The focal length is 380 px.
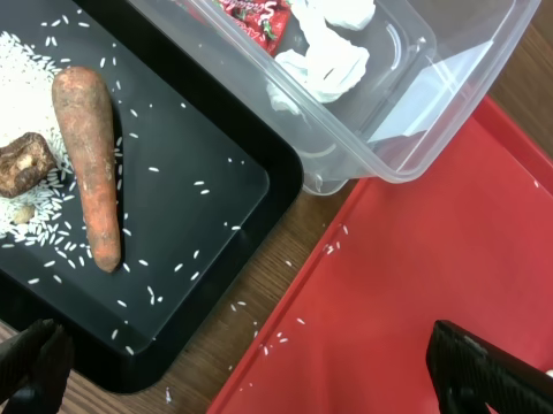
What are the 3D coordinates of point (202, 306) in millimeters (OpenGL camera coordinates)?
(-50, -67, -247)

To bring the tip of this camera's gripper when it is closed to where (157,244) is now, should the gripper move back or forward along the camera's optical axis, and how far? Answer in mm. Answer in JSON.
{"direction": "forward", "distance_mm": 161}

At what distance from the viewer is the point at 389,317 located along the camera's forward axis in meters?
0.314

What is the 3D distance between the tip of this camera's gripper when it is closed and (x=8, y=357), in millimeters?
52

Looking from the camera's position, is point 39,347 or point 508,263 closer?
point 39,347

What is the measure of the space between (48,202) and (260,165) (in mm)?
148

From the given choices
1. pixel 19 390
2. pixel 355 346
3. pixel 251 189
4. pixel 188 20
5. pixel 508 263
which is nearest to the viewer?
pixel 19 390

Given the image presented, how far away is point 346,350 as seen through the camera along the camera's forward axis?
0.982 ft

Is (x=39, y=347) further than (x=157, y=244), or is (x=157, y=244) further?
(x=157, y=244)

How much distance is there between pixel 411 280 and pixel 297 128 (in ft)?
0.539

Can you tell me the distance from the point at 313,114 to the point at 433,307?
224mm

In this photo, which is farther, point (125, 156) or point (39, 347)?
point (125, 156)

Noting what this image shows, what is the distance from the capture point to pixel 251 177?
0.281 metres

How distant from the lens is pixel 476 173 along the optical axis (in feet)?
1.159

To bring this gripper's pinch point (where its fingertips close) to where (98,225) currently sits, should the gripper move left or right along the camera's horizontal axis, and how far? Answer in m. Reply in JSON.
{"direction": "left", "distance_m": 0.103}

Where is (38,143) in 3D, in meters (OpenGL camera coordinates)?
(-0.145, 0.039, -0.216)

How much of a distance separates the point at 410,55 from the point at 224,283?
0.822 ft

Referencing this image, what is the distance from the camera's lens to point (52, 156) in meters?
0.222

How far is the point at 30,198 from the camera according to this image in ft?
0.753

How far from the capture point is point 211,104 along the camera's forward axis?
0.854ft

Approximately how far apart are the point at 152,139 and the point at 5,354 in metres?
0.207

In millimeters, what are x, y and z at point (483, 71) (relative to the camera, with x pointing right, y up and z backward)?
(123, 81, -231)

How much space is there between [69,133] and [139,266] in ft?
0.317

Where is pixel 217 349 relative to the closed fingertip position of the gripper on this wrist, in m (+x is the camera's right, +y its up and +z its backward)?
(-0.035, -0.069, -0.172)

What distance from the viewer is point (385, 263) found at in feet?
1.036

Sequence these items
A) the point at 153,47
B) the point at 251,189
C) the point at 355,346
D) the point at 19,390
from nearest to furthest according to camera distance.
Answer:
the point at 19,390
the point at 153,47
the point at 251,189
the point at 355,346

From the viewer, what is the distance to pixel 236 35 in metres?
0.180
